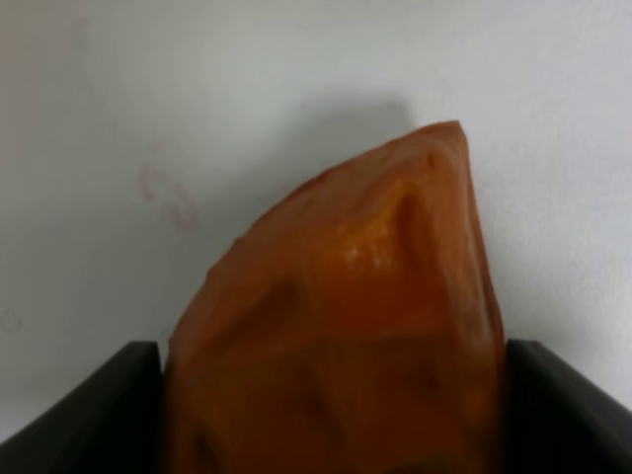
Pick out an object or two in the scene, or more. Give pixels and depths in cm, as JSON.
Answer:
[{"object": "bakery", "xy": [346, 316], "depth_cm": 8.7}]

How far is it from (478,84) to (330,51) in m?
0.031

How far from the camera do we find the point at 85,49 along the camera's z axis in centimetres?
12.7

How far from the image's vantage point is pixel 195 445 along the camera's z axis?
90 mm

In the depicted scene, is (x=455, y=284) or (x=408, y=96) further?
(x=408, y=96)

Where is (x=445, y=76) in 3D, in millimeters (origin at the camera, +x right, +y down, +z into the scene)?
(27, -33, 121)

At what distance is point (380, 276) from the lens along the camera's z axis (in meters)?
0.090

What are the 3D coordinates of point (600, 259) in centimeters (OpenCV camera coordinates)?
(5.9, 0.4, 12.4)

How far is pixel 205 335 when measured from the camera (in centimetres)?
9.3

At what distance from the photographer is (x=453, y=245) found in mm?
94

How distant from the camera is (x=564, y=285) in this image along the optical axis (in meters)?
0.126

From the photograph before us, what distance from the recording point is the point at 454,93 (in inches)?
4.79

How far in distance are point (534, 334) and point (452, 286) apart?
4.6 centimetres

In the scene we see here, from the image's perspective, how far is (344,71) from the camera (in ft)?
0.403

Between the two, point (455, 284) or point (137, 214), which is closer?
point (455, 284)

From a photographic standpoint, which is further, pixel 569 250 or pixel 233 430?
pixel 569 250
